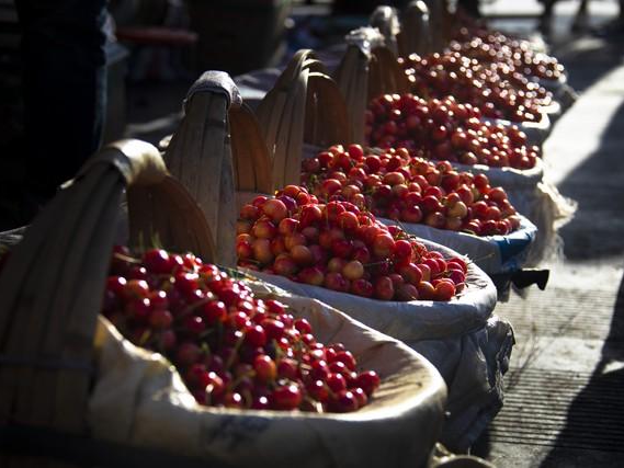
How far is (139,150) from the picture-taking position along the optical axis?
2248 mm

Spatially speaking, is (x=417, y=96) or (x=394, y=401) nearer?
(x=394, y=401)

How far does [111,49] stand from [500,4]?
15.2 metres

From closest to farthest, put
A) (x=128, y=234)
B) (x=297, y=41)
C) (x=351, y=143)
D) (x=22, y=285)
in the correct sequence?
(x=22, y=285), (x=128, y=234), (x=351, y=143), (x=297, y=41)

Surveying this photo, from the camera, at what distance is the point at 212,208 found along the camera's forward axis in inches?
115

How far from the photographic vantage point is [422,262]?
326cm

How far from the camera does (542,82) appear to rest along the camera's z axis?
7041 mm

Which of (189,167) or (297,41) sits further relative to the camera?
(297,41)

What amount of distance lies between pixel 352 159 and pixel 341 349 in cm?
155

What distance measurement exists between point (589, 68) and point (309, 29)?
3.04 m

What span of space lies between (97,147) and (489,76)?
2265mm

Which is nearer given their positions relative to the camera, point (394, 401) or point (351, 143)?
point (394, 401)

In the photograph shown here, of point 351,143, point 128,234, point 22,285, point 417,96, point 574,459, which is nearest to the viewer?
point 22,285

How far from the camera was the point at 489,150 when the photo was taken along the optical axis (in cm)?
474

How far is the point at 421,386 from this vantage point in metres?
2.39

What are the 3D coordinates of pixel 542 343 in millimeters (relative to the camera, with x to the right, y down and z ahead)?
(802, 382, 4583)

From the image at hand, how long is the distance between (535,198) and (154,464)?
9.33 ft

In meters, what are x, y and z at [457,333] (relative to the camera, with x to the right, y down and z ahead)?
(0.33, 0.23, 2.98)

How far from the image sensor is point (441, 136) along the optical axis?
15.5 feet

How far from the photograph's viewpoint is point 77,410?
203cm

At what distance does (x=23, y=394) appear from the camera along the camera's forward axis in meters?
2.03

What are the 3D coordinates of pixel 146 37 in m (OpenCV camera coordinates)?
(-1.20, -1.43, 9.56)

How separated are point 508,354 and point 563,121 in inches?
268
